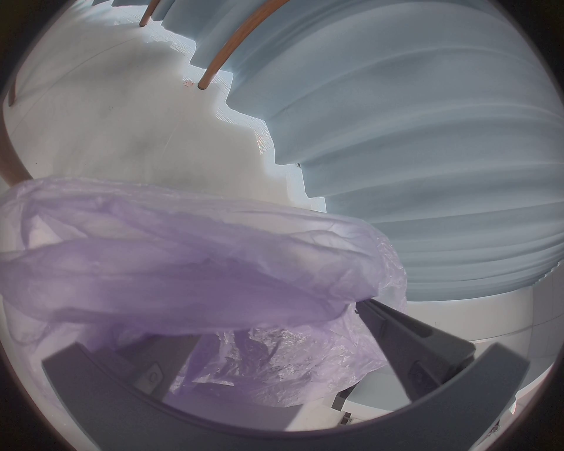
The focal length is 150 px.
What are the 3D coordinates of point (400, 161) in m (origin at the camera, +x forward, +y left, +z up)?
(0.317, -0.312, 0.171)

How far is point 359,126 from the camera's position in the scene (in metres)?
0.265

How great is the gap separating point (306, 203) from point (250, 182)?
0.835 ft

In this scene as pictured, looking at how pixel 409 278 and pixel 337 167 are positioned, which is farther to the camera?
pixel 409 278

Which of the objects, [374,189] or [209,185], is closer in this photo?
[209,185]

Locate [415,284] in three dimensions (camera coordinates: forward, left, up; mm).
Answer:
(994, -1153, -503)

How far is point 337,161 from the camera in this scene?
1.397 feet

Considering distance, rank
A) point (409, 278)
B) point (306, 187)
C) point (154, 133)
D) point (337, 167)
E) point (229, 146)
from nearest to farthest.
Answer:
1. point (154, 133)
2. point (229, 146)
3. point (337, 167)
4. point (306, 187)
5. point (409, 278)

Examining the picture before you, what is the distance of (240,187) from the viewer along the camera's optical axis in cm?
37.7

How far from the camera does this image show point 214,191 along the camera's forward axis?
0.319m

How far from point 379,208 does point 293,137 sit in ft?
1.263

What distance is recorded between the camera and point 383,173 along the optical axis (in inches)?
13.97

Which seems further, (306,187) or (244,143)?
(306,187)

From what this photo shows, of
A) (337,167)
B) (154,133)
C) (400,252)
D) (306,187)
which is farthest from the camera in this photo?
(400,252)

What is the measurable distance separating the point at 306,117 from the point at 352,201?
0.348 m

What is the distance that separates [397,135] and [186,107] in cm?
52.7

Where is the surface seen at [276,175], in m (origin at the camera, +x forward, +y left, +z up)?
(0.493, 0.018, 0.170)

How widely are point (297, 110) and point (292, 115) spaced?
19 millimetres

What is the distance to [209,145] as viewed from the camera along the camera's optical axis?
312 mm

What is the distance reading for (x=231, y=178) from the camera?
0.356 meters

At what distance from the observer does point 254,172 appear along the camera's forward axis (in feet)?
1.376

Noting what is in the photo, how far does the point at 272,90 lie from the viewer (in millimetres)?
303

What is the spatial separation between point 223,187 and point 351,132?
317 millimetres
